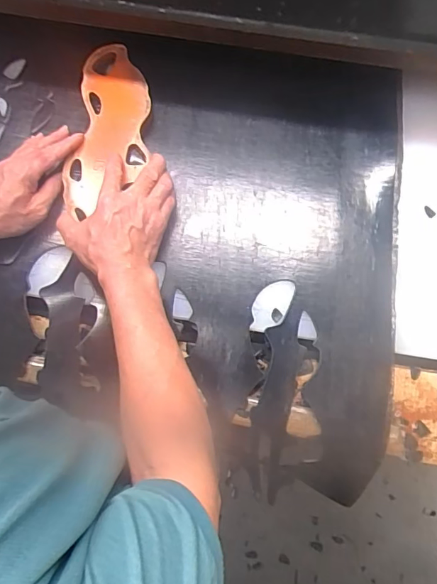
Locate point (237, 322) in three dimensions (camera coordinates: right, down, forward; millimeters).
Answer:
(22, 37, 521)

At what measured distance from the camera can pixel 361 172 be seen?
56.8 centimetres

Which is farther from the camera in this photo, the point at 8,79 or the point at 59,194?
the point at 8,79

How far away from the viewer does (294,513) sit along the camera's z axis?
1.296 m

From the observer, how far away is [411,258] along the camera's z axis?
0.541 meters

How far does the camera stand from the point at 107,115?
1.848 feet

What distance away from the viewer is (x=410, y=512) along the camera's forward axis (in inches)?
51.29

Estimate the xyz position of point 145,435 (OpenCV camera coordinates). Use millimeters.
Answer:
(-62, 122, 375)

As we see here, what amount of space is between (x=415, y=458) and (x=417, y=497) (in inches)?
37.90

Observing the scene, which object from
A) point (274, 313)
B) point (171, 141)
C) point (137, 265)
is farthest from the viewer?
point (171, 141)

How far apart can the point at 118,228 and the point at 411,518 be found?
1.298 m

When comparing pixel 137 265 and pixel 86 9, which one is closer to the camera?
pixel 137 265

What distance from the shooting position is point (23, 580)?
0.200m

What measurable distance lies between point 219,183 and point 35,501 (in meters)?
0.425

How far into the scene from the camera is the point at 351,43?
534 millimetres

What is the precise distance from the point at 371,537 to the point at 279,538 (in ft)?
0.879

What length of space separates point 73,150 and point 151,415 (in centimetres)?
34.5

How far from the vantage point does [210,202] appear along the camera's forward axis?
0.561m

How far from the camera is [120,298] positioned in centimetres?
45.0

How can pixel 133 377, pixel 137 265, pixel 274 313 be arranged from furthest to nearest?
pixel 274 313 → pixel 137 265 → pixel 133 377

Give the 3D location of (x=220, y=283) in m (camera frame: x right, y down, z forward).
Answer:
(0.002, -0.010, 0.536)

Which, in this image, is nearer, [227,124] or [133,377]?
[133,377]

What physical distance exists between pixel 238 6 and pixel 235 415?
48.1cm
